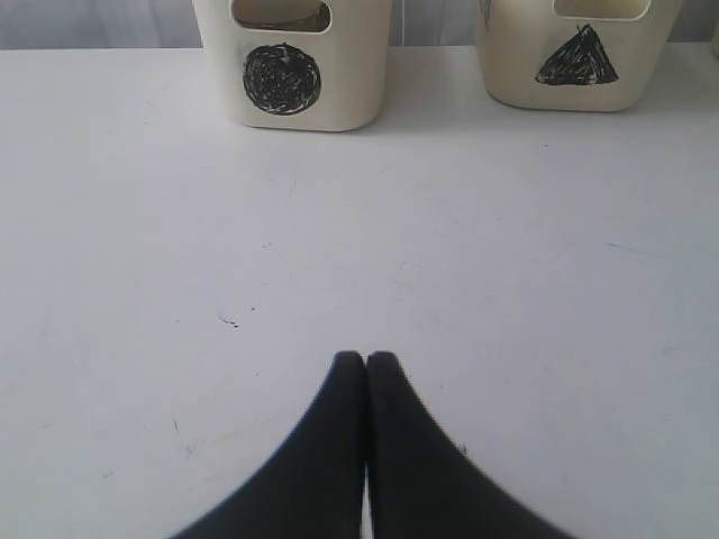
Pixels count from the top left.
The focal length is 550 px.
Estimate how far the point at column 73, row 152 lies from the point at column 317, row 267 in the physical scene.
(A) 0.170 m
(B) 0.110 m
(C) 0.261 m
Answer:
(C) 0.261 m
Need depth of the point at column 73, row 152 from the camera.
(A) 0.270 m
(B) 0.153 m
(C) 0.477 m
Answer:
(C) 0.477 m
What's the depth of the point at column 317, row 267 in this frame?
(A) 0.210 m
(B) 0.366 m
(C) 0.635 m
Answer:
(B) 0.366 m
